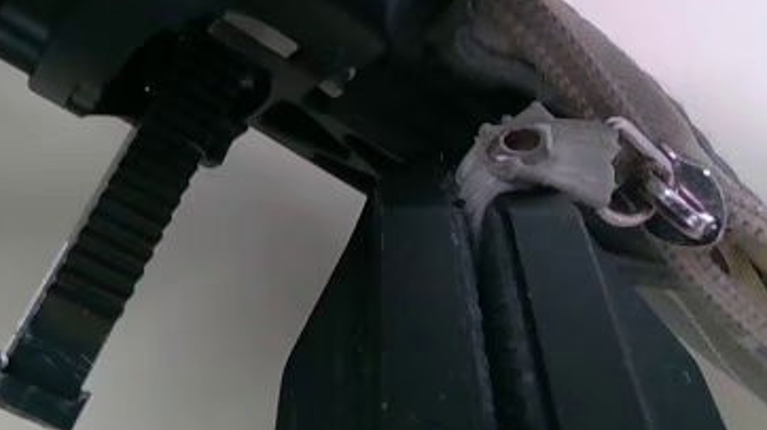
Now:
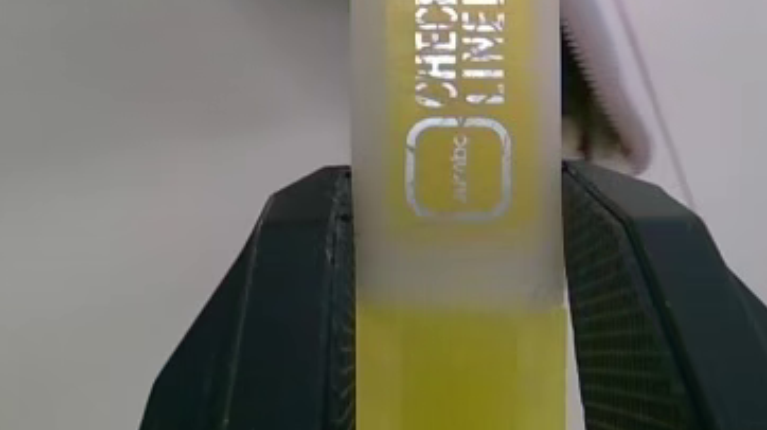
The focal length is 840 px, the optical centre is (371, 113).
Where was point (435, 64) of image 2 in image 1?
out of view
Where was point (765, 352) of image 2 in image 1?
on the gripper
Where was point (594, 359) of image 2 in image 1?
on the gripper
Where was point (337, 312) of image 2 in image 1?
on the gripper
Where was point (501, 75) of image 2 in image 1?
out of view
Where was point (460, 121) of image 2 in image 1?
out of view
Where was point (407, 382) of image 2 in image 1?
out of view
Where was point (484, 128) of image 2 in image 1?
out of view
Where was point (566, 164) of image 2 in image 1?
on the gripper
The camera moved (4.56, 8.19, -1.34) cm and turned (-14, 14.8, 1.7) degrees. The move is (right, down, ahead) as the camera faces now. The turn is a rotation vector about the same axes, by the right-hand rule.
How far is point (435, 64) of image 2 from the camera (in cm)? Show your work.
In image 1: out of view, so can't triangulate
Depth ~ 9.4 cm
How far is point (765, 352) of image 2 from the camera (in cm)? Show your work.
In image 1: it moves with the camera, so can't triangulate
Depth ~ 6.3 cm
